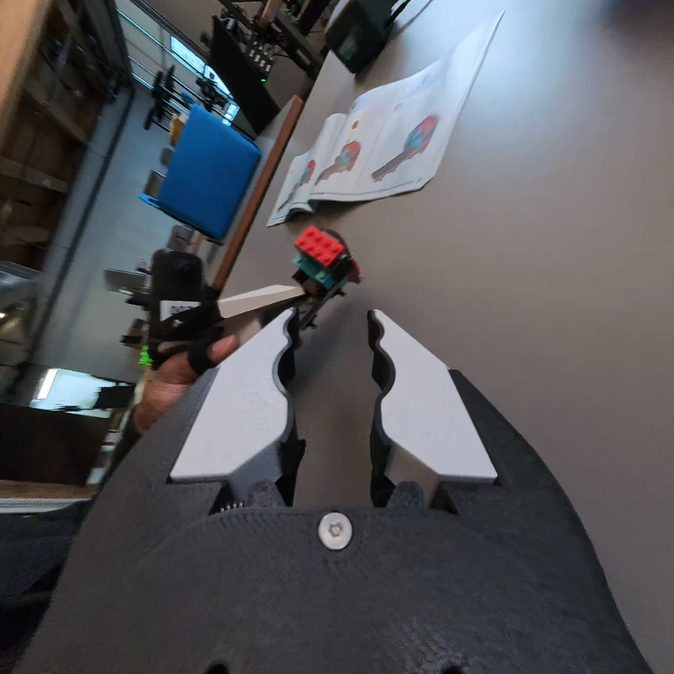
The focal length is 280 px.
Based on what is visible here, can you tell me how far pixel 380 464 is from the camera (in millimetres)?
76

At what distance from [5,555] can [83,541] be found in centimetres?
31.7

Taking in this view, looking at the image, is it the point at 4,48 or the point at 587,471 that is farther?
the point at 4,48

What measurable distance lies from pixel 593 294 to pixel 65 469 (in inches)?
101.28

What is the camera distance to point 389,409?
0.080 m

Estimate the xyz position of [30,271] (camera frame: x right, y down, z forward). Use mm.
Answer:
(-4919, -1045, 4537)

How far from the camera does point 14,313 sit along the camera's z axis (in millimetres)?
4825

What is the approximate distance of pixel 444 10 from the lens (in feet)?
0.884

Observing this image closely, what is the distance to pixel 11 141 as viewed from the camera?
3.898 metres

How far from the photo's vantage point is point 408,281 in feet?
0.622

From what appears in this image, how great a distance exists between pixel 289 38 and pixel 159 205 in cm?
200.6

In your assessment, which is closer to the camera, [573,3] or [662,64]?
[662,64]

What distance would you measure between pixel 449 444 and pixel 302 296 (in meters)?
0.154

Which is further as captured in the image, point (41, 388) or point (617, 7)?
point (41, 388)

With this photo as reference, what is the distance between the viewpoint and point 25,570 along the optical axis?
22.3 cm

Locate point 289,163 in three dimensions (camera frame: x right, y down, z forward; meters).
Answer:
(-0.093, -0.337, 0.548)

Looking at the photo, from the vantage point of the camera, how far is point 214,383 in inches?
3.41
